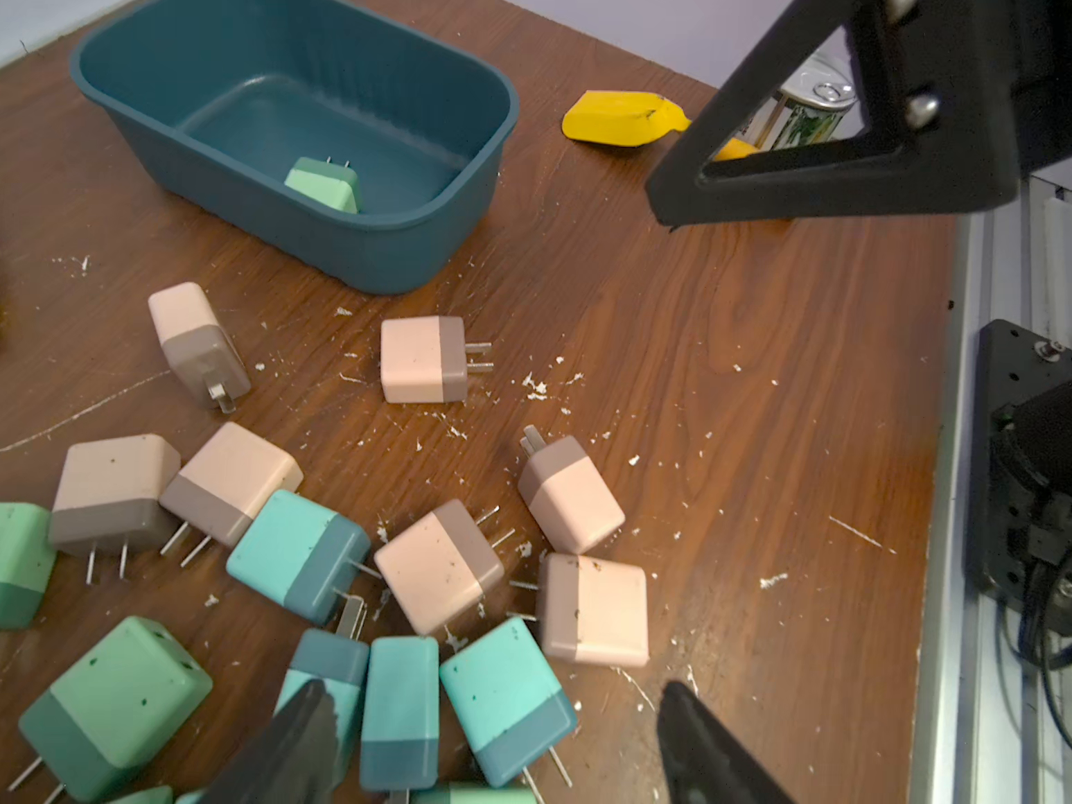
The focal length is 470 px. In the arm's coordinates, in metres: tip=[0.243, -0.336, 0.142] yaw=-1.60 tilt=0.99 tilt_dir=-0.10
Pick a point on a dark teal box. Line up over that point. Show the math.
Dark teal box: pixel (385, 254)
Spot straight below the gripper: (464, 699)
Error right in the picture ≈ -0.048 m
Error up in the picture ≈ 0.199 m
Picture right, in the arm's axes = (cos(yaw), sin(yaw)) = (cos(-1.60), sin(-1.60)) = (-0.029, -1.000)
Picture up, in the arm's axes = (-sin(yaw), cos(yaw)) = (1.000, -0.029)
Move = error right × picture right + error up × picture up = -0.048 × (-0.029, -1.000) + 0.199 × (1.000, -0.029) = (0.200, 0.042) m
Target = tip + move = (0.243, -0.336) + (0.200, 0.042) = (0.443, -0.294) m
Length of the move = √(0.200² + 0.042²) = 0.204 m
Lined up before the move (within 0.02 m)? 0.204 ≥ 0.02, so no
